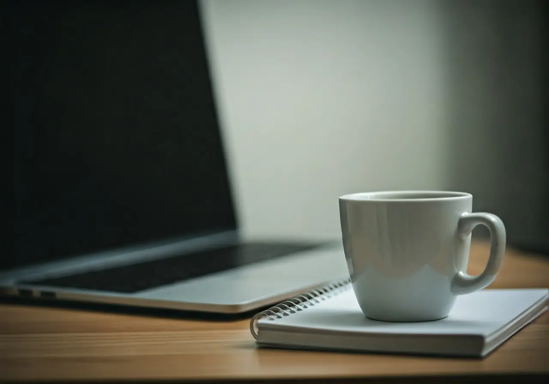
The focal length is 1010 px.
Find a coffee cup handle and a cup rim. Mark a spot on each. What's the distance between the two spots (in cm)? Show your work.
Coffee cup handle: at (495, 252), depth ~ 64.8 cm
Cup rim: at (404, 193), depth ~ 69.7 cm
Offset in the image plane ~ 6.4 cm
Depth offset = 69.7 - 64.8 = 4.9 cm
Total distance = sqrt(offset in the image plane**2 + depth offset**2) = sqrt(6.4**2 + 4.9**2) = 8.1 cm
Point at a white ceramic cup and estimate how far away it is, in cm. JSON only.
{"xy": [413, 252], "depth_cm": 64.0}
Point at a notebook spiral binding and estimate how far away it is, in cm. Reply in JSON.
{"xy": [300, 303], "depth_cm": 69.4}
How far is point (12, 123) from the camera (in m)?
0.930
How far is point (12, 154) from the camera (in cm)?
92.8
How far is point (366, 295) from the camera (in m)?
0.657
